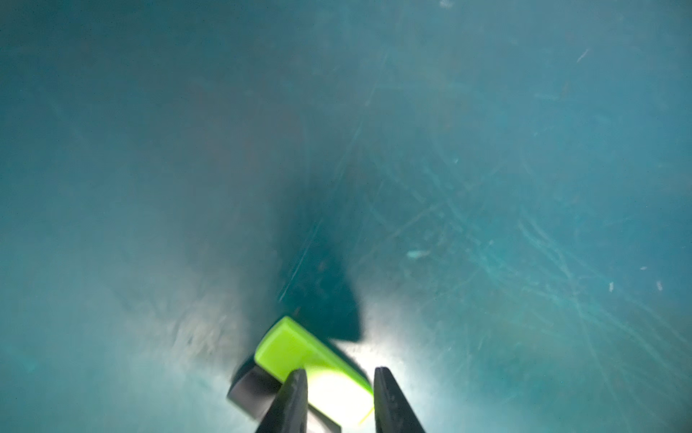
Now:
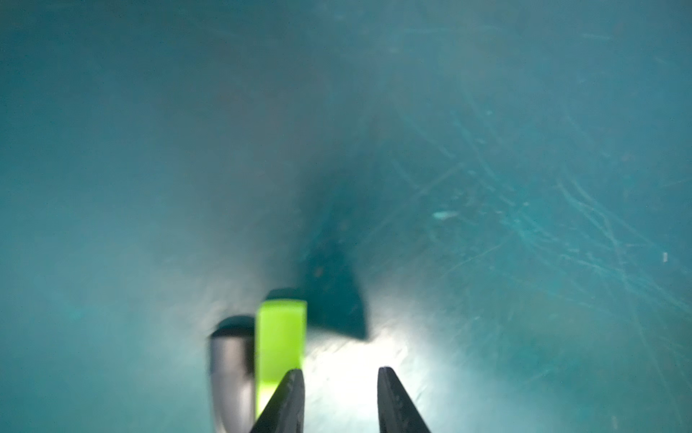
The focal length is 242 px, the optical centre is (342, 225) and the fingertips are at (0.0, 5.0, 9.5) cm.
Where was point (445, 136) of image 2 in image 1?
[416, 181]
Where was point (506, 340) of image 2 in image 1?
[476, 369]
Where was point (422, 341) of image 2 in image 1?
[400, 373]
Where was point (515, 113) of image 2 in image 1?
[479, 161]
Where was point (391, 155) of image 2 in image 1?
[367, 199]
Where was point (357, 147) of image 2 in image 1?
[334, 191]
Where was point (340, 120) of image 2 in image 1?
[317, 166]
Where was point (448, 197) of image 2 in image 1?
[420, 238]
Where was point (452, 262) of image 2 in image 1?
[425, 297]
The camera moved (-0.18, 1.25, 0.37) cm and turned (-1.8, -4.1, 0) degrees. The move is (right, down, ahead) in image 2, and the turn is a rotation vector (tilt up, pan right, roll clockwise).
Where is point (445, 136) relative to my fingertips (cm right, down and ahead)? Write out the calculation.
Match in image 1: (416, 181)
Lens distortion: small
Without the rotation = (416, 181) rotated by (1.8, 4.1, 0) degrees = (436, 172)
Shift in y = 172 - 136 = 36 px
Pixels from centre = 172 - 225 = -53 px
Depth = (focal length * move down - pixels from centre * move ahead) / shift = (242 * 1.25 - (-53) * 0.37) / 36 = (302.5 - (-19.61)) / 36 = 322.11 / 36 = 8.9 cm
Right of the camera ~ 3.8 cm
Down from the camera ~ -3.1 cm
From the fingertips = (right, down, depth) - fingertips = (3.8, -3.1, 8.9) - (0.0, 5.0, 9.5) = (3.8, -8.1, -0.6) cm
Is that point where the fingertips would close? no
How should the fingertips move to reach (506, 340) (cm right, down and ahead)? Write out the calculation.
Match in image 1: (476, 369)
Lens distortion: small, but non-square pixels can throw off triangulation
Depth ~ 11.6 cm
Right of the camera ~ 7.9 cm
Down from the camera ~ 5.1 cm
From the fingertips = (right, down, depth) - fingertips = (7.9, 5.1, 11.6) - (0.0, 5.0, 9.5) = (7.9, 0.1, 2.1) cm
Is that point where the fingertips would close? no
